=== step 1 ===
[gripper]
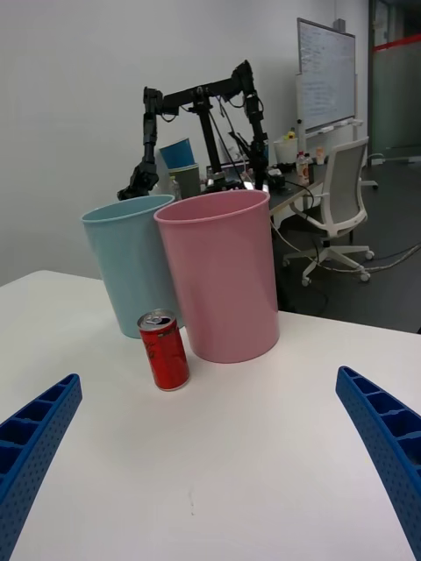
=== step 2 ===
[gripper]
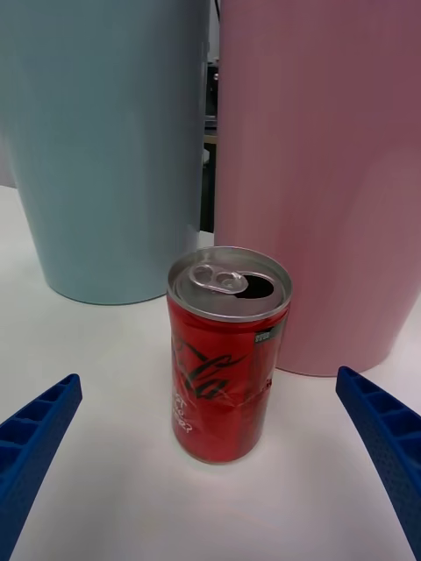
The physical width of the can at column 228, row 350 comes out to 4.6 cm.
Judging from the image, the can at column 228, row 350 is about 10.9 cm long.
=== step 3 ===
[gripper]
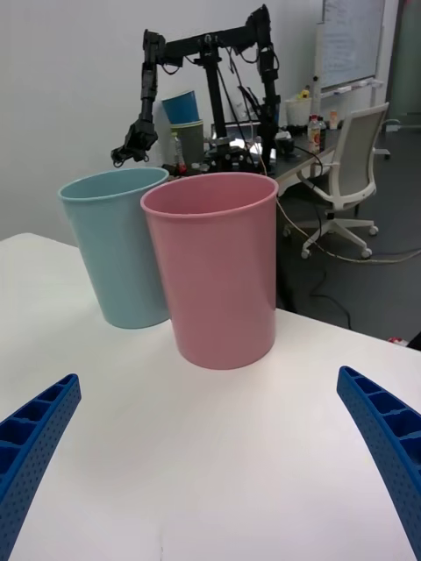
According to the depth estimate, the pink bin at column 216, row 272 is 38.0 cm from the camera.
